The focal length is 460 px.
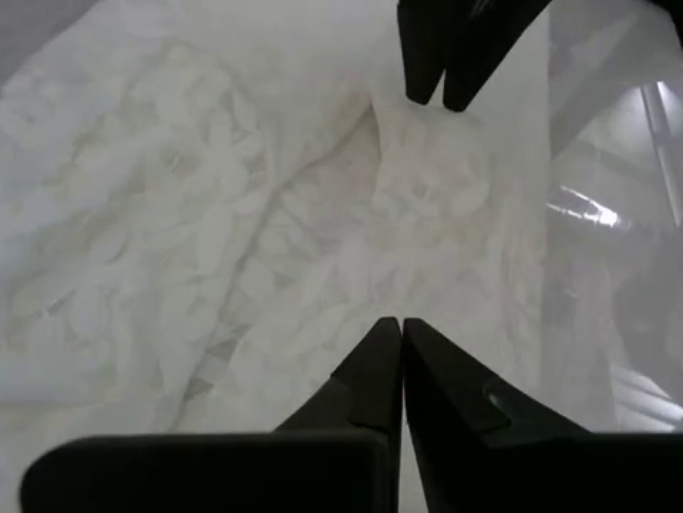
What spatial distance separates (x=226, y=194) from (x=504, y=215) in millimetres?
146

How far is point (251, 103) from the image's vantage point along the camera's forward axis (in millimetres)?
231

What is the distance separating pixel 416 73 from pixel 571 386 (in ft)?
0.514

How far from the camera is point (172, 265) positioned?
0.171m

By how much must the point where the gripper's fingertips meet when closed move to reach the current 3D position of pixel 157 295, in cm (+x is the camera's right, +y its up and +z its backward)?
(-7.8, 0.6, -5.4)

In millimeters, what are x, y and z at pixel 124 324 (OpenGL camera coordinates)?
(-71, -22, -153)

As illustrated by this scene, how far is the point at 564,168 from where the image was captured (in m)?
0.293

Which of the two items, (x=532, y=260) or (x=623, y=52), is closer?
(x=532, y=260)

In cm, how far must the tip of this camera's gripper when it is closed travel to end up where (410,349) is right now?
2.2

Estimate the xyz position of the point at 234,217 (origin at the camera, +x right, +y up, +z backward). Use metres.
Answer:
(-0.045, 0.016, -0.193)

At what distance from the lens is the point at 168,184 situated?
7.35 inches

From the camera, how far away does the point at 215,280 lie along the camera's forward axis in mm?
176

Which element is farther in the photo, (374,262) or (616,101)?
(616,101)

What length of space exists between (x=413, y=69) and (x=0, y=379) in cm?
17.8

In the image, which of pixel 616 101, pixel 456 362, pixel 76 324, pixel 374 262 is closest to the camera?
pixel 456 362

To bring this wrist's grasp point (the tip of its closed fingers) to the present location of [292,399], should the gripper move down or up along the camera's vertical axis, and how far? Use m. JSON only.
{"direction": "down", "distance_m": 0.030}

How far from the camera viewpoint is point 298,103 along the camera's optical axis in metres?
0.244

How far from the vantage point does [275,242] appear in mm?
195

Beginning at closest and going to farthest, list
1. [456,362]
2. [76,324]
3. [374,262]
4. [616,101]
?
[456,362] < [76,324] < [374,262] < [616,101]

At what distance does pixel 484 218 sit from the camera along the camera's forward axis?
24.1 centimetres

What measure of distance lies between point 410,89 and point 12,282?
0.528ft

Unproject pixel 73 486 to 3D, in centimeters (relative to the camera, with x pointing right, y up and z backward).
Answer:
(-2.1, -1.8, -3.7)

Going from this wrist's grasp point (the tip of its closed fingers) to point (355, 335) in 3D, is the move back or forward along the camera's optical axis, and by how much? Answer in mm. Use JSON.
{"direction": "forward", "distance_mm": 74}

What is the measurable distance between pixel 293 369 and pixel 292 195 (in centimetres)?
8.2

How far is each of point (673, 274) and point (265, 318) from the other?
0.831ft

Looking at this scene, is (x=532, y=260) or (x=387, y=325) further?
(x=532, y=260)

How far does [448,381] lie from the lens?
0.072m
